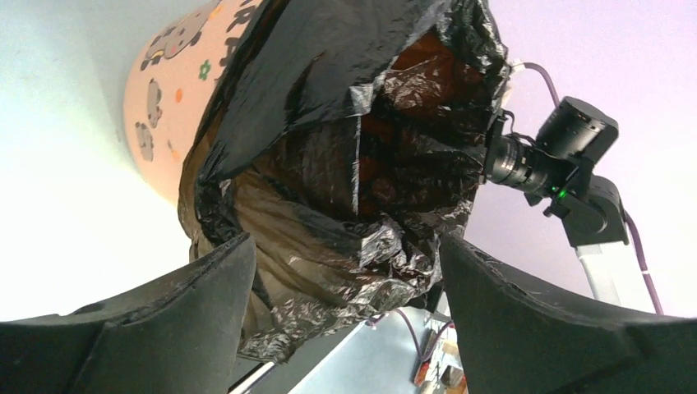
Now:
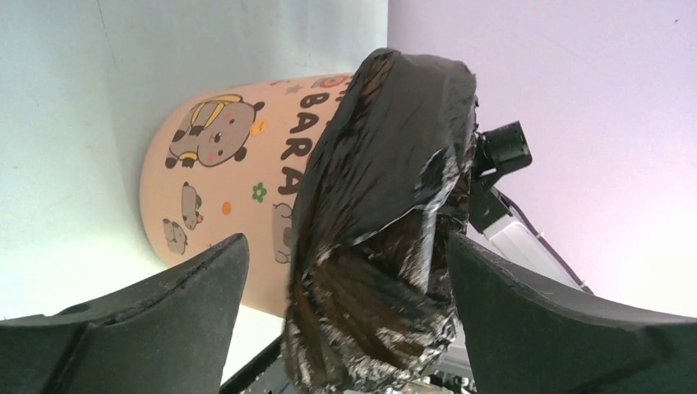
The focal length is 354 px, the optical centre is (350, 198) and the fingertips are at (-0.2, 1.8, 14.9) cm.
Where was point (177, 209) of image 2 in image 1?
[144, 109]
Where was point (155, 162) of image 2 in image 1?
[135, 69]
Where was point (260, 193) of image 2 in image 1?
[205, 71]
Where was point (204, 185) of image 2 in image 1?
[164, 77]
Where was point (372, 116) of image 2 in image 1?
out of view
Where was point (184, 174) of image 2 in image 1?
[151, 71]
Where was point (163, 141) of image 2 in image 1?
[144, 50]
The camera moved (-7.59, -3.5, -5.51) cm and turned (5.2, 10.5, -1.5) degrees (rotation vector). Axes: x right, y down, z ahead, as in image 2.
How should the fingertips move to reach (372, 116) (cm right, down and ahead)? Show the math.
Same point in image 1: out of view, so can't triangulate
Depth by eye ≈ 20.1 cm
Right of the camera = (x - centre x) * depth / focal length = (372 - 350) * 20.1 / 354 = 1.2 cm
Down from the camera = (y - centre y) * depth / focal length = (116 - 198) * 20.1 / 354 = -4.7 cm
Offset = (right, down, depth) - fingertips = (1.2, -4.7, 20.1) - (-0.2, 1.8, 14.9) = (1.4, -6.5, 5.2) cm
Would closing now pinch that exact spot? no
